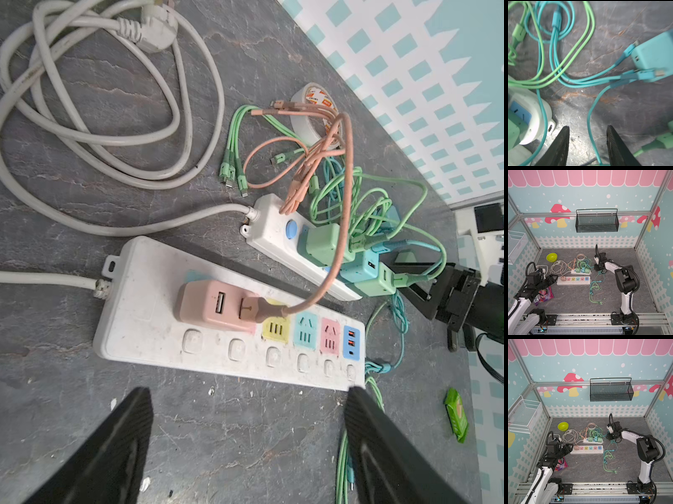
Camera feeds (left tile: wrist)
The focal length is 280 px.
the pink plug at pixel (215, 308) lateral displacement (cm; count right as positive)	-1.8
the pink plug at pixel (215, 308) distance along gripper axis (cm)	7.6
